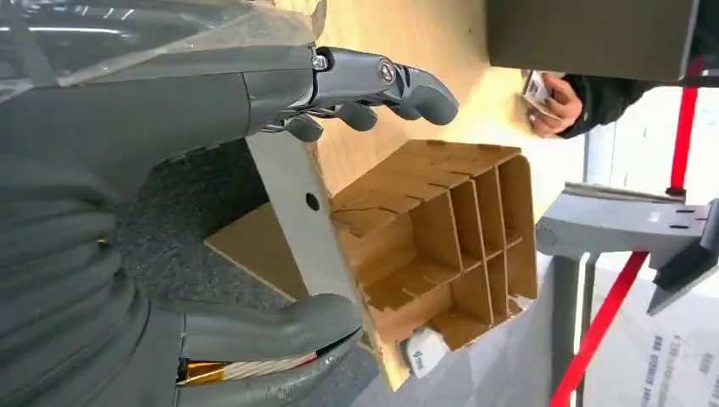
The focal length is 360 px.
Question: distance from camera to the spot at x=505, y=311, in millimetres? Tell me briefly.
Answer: In camera coordinates, the spot at x=505, y=311 has a depth of 398 millimetres.

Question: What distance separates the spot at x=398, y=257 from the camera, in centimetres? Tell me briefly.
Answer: The depth of the spot at x=398, y=257 is 37.5 centimetres.

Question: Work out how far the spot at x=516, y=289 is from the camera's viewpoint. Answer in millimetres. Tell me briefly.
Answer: The spot at x=516, y=289 has a depth from the camera of 403 millimetres.

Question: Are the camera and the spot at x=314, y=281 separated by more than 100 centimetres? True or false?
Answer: False

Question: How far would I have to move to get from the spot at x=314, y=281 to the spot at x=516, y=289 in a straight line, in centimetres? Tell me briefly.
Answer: The straight-line distance between the spot at x=314, y=281 and the spot at x=516, y=289 is 24.6 centimetres.

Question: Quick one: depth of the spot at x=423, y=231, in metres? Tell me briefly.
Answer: The estimated depth of the spot at x=423, y=231 from the camera is 0.364 metres.

